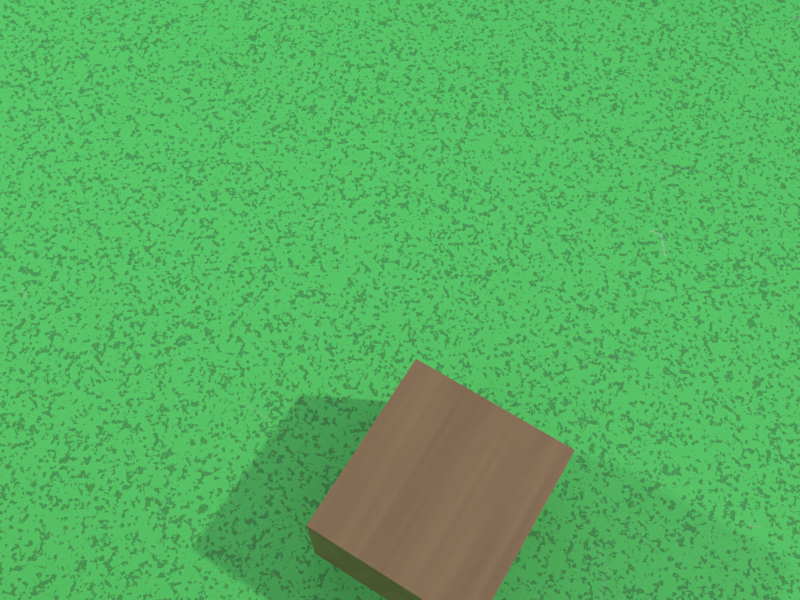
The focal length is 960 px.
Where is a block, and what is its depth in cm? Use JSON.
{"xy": [437, 493], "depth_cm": 19.1}
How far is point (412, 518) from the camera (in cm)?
18.9
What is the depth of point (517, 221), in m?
0.251
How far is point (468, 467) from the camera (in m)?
0.193
